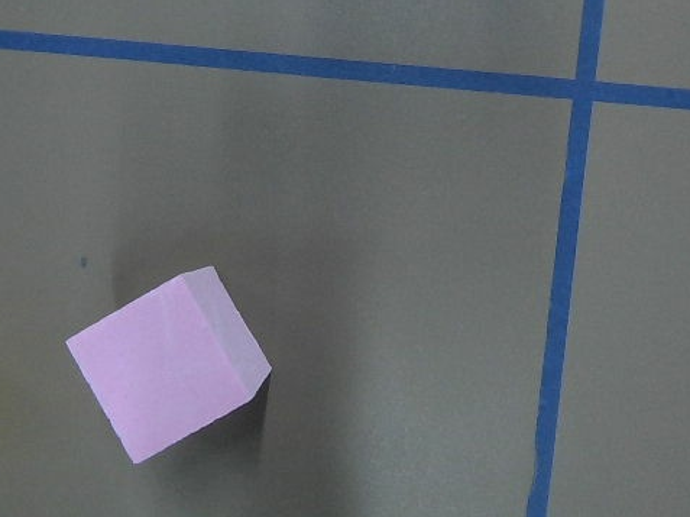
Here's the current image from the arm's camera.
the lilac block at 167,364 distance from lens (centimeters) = 29.2
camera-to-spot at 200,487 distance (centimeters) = 35.8
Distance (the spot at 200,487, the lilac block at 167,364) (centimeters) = 10.0
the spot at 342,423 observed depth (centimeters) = 35.3
